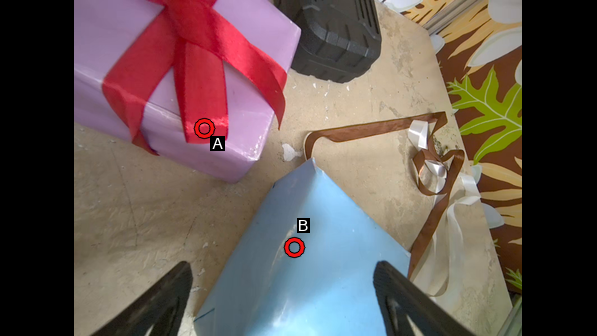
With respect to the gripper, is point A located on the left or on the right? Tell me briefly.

Looks like left.

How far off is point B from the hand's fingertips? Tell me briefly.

Approximately 2.7cm.

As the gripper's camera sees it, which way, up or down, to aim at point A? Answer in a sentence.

It has to go up to point at point A.

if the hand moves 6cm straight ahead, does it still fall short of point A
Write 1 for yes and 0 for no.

0

